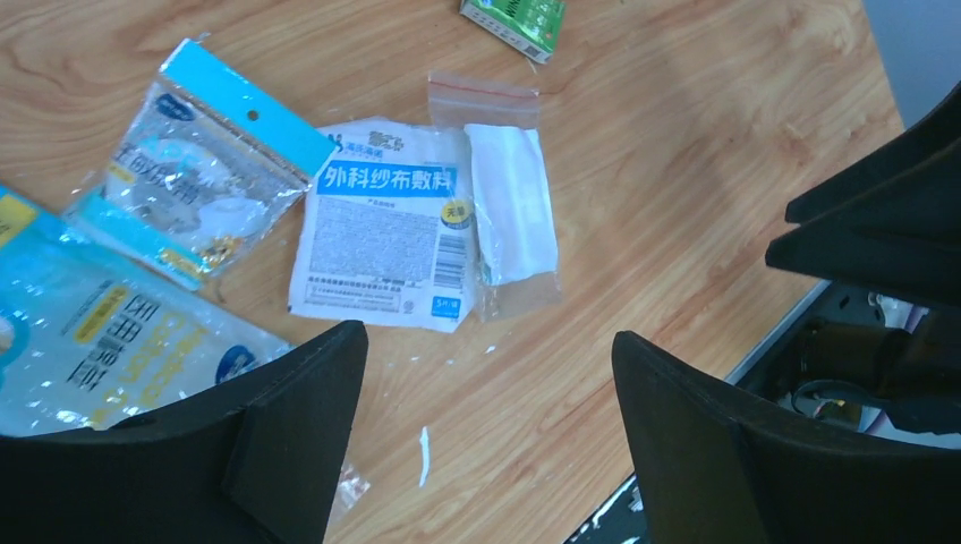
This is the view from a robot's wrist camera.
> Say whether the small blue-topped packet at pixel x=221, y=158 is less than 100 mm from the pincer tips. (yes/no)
No.
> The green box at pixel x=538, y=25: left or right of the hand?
Right.
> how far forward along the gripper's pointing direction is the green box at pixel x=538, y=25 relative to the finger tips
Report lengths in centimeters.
Roughly 21.4 cm.
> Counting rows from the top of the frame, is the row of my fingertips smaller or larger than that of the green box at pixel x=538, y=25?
Larger.
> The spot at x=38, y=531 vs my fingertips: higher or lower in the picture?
Lower.
